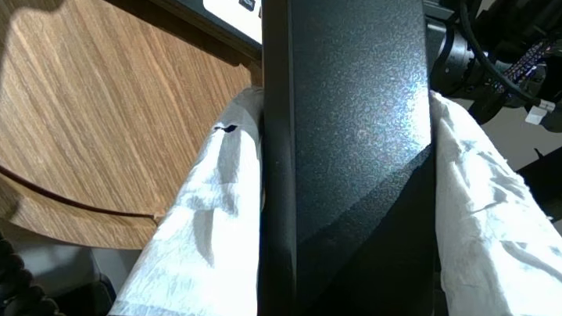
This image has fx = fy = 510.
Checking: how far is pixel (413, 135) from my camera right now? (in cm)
9.6 centimeters
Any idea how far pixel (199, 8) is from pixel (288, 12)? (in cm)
18.6 centimeters
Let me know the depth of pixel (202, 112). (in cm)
31.8 centimeters
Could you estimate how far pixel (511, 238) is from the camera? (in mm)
72 millimeters
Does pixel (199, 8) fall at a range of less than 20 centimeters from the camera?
No
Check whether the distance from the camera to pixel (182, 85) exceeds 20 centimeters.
Yes
